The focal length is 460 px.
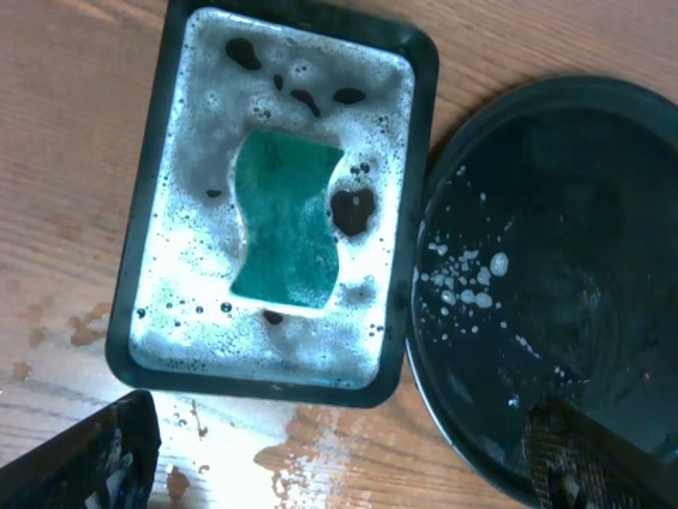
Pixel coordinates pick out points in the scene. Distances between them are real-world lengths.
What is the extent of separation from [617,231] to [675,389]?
0.151 metres

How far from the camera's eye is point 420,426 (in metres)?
0.355

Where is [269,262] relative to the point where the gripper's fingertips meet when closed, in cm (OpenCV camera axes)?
(-4.8, -2.8, 22.0)

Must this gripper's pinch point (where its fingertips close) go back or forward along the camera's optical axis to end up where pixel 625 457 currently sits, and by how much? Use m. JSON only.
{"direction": "back", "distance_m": 0.029}

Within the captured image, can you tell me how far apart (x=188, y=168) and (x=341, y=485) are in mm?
254

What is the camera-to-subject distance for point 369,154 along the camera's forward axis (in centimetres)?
34.5

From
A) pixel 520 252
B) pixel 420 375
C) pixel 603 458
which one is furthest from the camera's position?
pixel 520 252

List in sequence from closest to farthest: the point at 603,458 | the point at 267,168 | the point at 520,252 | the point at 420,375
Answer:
the point at 603,458, the point at 267,168, the point at 420,375, the point at 520,252

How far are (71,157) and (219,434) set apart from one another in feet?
0.707

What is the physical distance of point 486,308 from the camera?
14.33 inches

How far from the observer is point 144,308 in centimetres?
30.5

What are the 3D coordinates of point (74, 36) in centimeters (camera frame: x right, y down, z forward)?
(-18.3, -15.0, 31.5)

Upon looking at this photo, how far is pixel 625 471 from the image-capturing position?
0.210 feet

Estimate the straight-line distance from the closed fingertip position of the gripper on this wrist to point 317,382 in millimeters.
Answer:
241

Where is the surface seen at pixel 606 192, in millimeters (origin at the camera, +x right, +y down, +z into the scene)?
(232, -53, 394)

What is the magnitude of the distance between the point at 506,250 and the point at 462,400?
0.124 meters

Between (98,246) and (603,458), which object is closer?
(603,458)

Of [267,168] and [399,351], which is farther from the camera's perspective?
[399,351]

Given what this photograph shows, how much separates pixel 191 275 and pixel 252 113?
0.399 ft

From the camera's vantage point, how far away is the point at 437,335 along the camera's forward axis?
352mm

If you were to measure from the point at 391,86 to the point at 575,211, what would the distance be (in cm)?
18.8

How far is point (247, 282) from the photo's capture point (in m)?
0.315

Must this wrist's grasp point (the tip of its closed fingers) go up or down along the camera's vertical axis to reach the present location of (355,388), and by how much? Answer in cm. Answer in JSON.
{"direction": "down", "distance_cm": 6.3}

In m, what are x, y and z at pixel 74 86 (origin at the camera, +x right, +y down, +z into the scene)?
(-0.181, -0.115, 0.313)

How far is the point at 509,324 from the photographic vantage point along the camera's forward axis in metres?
0.368

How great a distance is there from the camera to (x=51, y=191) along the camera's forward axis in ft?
1.004
